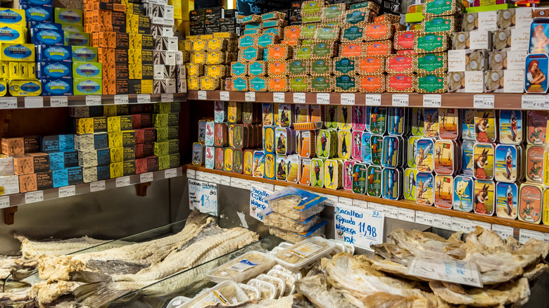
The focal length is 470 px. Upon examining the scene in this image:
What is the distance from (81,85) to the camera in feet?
11.9

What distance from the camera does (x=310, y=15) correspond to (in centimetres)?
359

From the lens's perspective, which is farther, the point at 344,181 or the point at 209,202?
the point at 209,202

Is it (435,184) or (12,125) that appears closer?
(435,184)

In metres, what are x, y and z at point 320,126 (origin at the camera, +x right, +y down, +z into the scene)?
(0.36, -0.21, 3.63)

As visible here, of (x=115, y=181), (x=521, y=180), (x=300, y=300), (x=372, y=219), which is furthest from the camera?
(x=115, y=181)

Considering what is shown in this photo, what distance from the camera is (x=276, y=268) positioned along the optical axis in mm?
2633

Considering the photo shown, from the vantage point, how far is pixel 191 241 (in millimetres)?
3428

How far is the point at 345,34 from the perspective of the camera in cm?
338

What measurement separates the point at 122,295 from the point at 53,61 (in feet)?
6.50

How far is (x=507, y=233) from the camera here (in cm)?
278

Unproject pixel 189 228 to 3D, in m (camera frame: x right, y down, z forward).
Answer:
(-0.67, 0.59, 3.70)

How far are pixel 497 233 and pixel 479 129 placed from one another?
64cm

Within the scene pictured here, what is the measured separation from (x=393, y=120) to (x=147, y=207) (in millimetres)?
2638

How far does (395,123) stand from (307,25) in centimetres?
105

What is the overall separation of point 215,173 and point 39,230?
155cm

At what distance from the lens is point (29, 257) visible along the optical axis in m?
3.47

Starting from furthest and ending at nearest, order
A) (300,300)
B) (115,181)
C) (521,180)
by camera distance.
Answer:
(115,181) → (521,180) → (300,300)

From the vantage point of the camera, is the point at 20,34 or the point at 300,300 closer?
the point at 300,300

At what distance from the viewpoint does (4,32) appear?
327 centimetres

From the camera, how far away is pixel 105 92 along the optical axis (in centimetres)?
380

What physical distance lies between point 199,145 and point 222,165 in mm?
366

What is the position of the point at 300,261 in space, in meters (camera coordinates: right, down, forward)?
(0.15, 0.60, 2.61)
